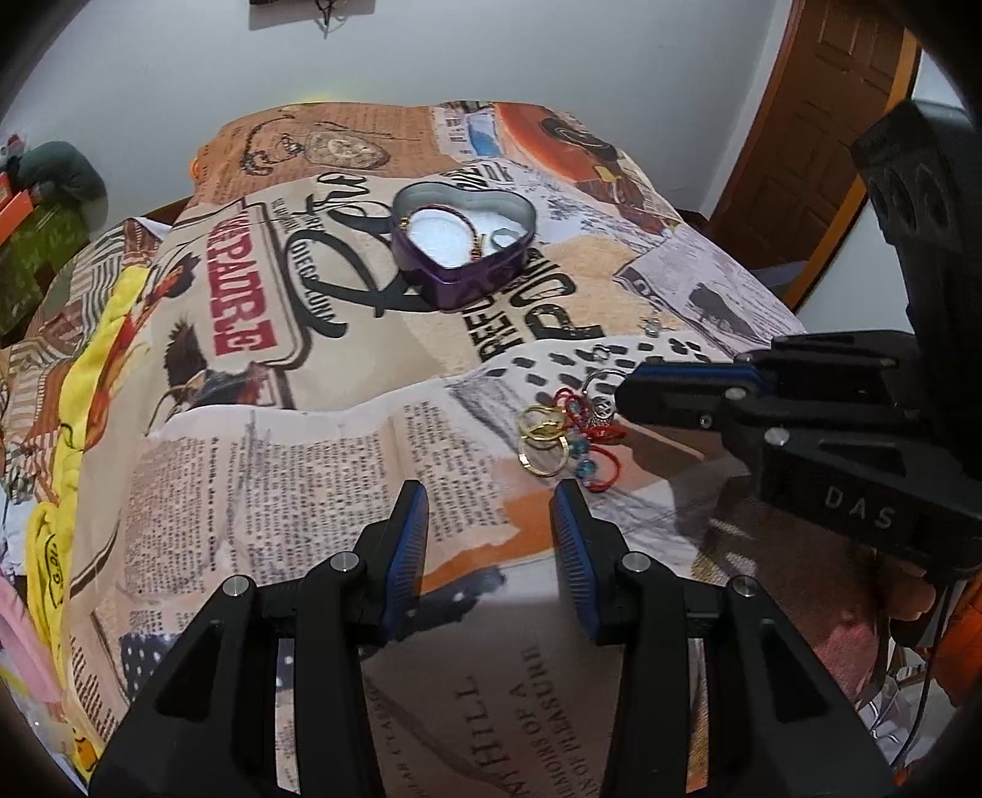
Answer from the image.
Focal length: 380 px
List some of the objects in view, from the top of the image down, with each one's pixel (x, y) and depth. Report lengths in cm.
purple heart-shaped tin: [444, 288]; 21.5 cm
silver ring: [652, 327]; 20.2 cm
gold hoop earring: [547, 431]; 14.6 cm

